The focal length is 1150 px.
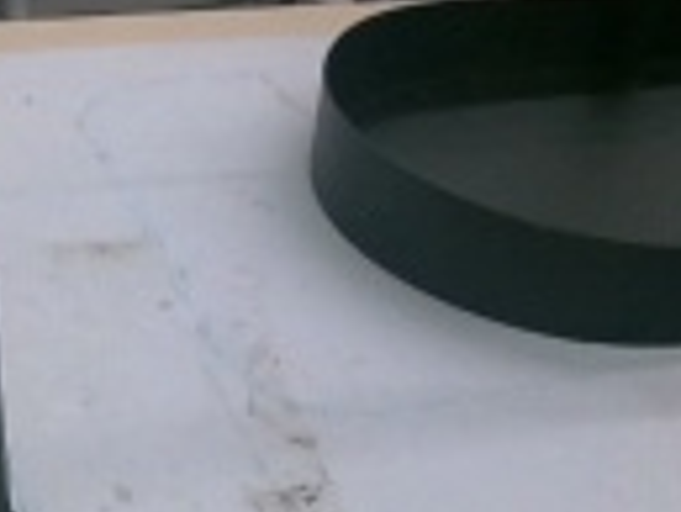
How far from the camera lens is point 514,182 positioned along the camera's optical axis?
0.356 m

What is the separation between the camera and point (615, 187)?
363mm

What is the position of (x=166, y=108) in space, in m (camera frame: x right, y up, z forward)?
(-0.057, 0.047, 0.371)

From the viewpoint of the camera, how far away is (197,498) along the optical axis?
0.227 meters

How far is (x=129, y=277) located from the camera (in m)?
0.289

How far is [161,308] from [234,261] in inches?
1.17

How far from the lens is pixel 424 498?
236 millimetres

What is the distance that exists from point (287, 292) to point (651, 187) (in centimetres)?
13.7

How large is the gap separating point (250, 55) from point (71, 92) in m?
0.073

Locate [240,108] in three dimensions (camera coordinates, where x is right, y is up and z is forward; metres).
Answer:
(-0.033, 0.048, 0.378)

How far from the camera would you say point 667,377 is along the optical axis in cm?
28.3

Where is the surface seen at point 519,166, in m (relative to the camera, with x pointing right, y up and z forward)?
(0.056, 0.028, 0.365)

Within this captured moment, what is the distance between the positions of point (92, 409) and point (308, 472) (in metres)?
0.050

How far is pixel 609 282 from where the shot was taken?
28.2 centimetres

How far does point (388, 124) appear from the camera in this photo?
1.223 ft

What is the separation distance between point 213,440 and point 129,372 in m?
0.029

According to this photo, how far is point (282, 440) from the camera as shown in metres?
0.246
